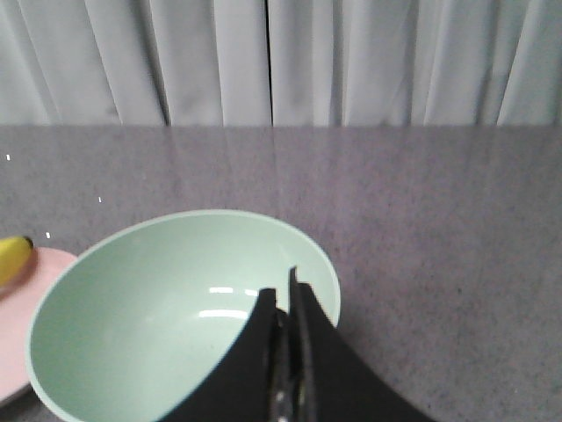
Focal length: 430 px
Q1. Hey, is the banana at (16, 248) within 70 cm of your fingertips right now?
A1. yes

